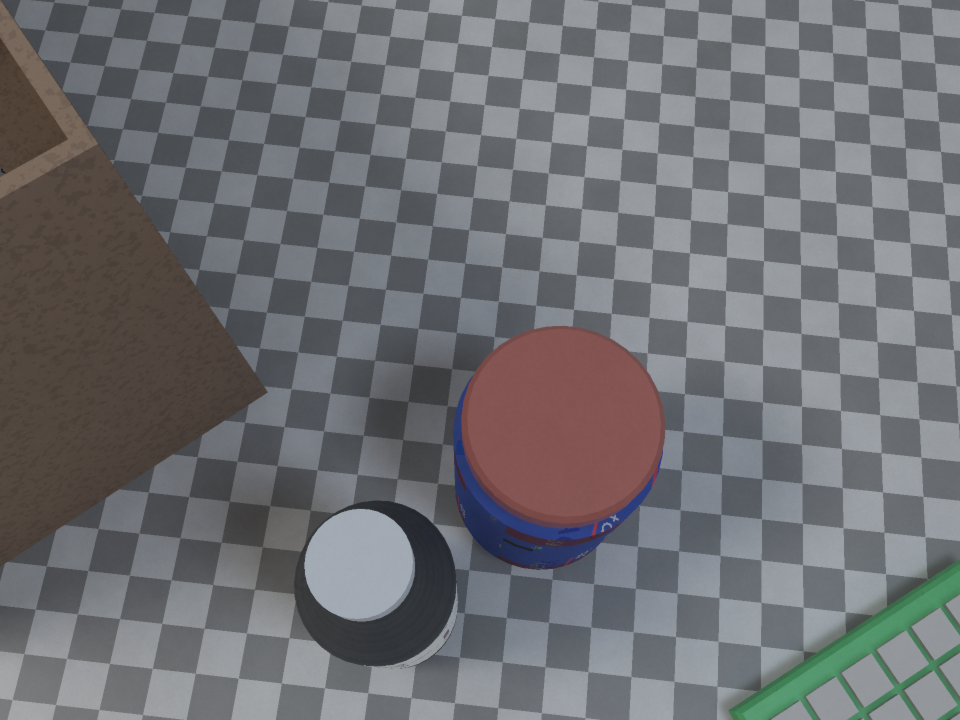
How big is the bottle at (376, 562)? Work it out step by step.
True size ~ 5.2 cm
Edges: (376, 500), (376, 666)
Size in the image = 666 - 500 = 166 px
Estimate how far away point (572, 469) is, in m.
0.312
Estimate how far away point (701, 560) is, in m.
0.423
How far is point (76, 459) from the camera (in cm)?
37.6
